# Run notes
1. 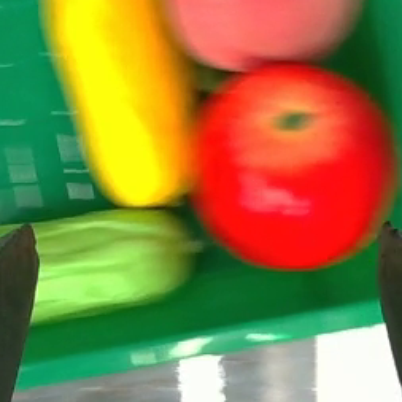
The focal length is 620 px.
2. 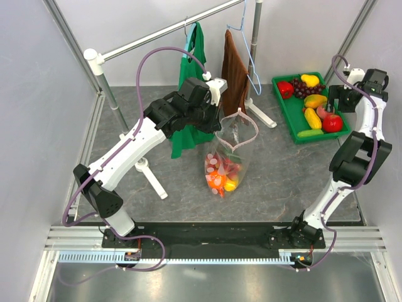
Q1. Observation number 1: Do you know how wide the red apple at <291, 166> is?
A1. about 7.6 cm

